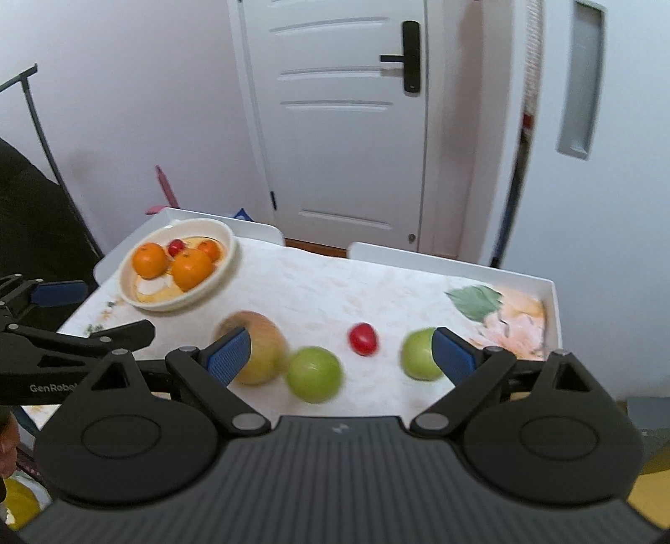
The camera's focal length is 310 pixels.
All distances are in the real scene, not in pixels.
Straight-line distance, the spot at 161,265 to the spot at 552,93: 56.9 cm.
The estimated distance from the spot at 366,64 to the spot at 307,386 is 111.6 cm.
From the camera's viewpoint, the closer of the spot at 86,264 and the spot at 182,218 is the spot at 182,218.
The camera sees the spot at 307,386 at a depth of 25.3 cm.
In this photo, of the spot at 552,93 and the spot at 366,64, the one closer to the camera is the spot at 552,93.
